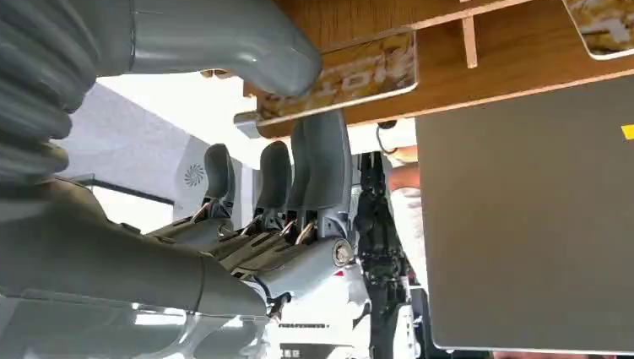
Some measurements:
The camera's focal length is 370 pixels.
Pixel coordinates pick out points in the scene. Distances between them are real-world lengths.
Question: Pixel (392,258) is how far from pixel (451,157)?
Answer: 184.0 cm.

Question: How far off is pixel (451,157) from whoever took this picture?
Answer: 28.3 cm.

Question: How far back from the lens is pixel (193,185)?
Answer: 151.1 cm.

